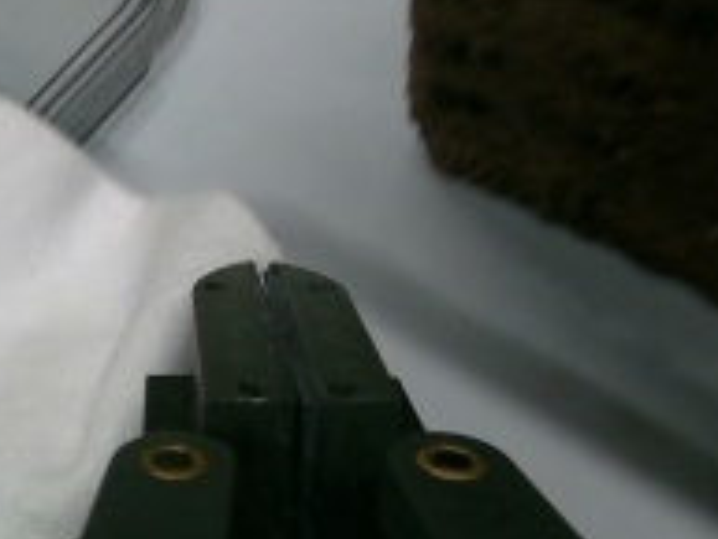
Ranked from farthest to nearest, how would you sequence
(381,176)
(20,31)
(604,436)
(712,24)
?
(20,31) > (381,176) > (604,436) > (712,24)

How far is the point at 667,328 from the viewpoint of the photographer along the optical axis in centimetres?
13.9

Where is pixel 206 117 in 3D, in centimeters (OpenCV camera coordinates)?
(-3.1, -3.1, 16.3)

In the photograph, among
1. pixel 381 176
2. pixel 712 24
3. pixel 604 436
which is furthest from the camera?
pixel 381 176

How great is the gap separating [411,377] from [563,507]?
1.13 inches

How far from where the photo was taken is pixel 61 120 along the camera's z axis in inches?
6.27

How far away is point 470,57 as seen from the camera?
13.1 centimetres

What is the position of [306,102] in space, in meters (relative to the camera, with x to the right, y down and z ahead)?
(-0.011, -0.034, 0.164)

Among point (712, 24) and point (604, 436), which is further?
point (604, 436)

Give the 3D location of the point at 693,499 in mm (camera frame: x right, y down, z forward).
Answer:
(46, 33, 126)

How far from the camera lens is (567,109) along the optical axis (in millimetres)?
127

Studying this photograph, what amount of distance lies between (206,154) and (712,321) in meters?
0.091

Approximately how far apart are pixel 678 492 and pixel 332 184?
7.5 cm

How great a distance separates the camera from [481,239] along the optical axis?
5.81 inches

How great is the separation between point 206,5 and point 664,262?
108 millimetres

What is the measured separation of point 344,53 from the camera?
171mm

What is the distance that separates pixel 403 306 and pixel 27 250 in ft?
0.210

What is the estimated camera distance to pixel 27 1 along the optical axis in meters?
0.181

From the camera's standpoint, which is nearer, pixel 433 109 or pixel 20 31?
pixel 433 109

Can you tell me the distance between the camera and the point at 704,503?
0.125m

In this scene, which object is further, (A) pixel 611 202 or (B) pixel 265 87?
(B) pixel 265 87

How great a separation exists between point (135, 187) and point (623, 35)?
8.8 cm

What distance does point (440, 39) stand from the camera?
131 millimetres
